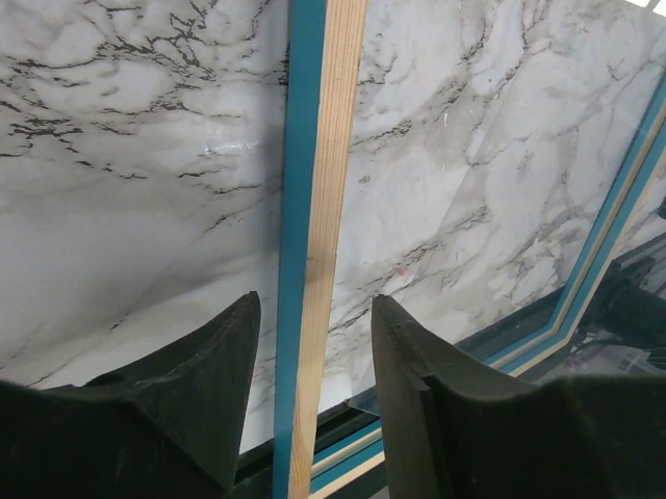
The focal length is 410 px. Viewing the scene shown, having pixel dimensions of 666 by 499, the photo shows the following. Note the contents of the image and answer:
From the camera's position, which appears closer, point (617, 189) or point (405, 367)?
point (405, 367)

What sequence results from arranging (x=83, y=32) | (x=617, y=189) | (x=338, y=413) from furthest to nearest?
(x=617, y=189) → (x=338, y=413) → (x=83, y=32)

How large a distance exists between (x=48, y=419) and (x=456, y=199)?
21.4 centimetres

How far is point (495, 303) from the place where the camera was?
0.322 m

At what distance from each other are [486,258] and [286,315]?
160 millimetres

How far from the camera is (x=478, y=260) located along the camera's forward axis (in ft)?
0.894

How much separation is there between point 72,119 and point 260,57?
0.191 feet

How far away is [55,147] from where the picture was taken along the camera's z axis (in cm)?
11.0

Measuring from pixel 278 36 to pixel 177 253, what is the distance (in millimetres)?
81

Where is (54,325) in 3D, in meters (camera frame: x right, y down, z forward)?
(-0.093, 0.024, 0.133)

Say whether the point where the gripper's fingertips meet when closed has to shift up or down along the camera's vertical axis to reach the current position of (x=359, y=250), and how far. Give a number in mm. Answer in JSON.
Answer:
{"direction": "up", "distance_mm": 21}

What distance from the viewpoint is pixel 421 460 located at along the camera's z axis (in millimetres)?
71

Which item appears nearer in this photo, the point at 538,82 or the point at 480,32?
the point at 480,32

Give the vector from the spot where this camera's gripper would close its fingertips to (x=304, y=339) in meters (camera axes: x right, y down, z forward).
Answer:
(-0.007, 0.018, 0.029)

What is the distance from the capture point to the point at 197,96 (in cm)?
12.5

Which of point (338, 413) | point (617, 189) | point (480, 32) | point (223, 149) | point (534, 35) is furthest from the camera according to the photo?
point (617, 189)

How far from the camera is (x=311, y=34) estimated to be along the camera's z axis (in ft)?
0.410

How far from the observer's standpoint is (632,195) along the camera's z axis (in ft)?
1.129

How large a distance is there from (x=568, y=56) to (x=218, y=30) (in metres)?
0.200

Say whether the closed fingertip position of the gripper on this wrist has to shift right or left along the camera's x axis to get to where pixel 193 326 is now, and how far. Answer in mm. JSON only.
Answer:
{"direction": "left", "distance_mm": 52}

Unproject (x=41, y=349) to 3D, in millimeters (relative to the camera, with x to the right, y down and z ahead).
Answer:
(-98, 32, 134)

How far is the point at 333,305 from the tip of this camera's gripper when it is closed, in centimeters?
6.0

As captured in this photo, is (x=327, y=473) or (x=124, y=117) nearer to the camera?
(x=124, y=117)

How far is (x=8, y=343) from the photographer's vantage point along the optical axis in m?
0.127

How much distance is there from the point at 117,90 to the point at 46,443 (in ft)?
0.330

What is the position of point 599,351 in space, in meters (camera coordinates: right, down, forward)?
(0.389, 0.144, 0.594)

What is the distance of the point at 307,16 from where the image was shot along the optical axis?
124 millimetres
